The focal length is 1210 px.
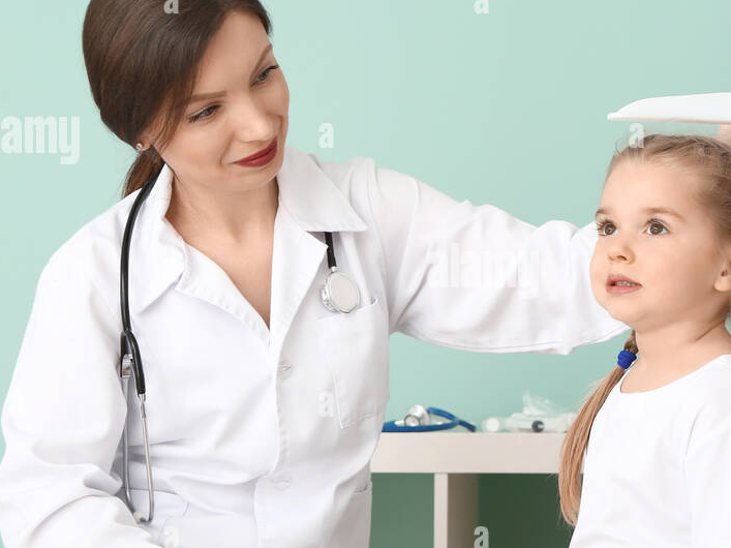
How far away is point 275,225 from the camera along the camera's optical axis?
133 cm

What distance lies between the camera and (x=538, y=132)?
2.38m

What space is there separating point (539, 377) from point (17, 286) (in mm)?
1077

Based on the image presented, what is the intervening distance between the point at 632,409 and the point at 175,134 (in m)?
0.51

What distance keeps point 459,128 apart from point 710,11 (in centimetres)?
54

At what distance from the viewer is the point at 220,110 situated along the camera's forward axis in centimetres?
120

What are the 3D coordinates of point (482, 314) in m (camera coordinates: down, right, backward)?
(0.04, 0.13, -1.33)

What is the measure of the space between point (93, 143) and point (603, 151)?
3.38ft

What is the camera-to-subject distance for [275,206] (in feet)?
4.49

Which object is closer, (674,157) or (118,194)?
(674,157)

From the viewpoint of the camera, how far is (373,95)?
2443 mm

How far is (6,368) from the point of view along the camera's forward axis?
2.54 meters

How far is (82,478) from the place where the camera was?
1.18 meters

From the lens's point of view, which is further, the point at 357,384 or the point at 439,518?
the point at 439,518

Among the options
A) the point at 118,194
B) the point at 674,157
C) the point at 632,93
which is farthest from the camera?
the point at 632,93

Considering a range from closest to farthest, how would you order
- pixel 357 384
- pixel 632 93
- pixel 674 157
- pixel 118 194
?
1. pixel 674 157
2. pixel 357 384
3. pixel 118 194
4. pixel 632 93

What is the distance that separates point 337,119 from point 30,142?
2.08 feet

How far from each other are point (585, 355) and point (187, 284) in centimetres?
122

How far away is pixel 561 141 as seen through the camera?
7.77ft

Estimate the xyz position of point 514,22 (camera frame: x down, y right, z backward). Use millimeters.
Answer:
(-497, 295, -2400)

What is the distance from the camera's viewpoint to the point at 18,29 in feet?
8.51

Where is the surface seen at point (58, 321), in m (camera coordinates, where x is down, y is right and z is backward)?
(0.05, -0.30, -1.24)

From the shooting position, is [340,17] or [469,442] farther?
[340,17]
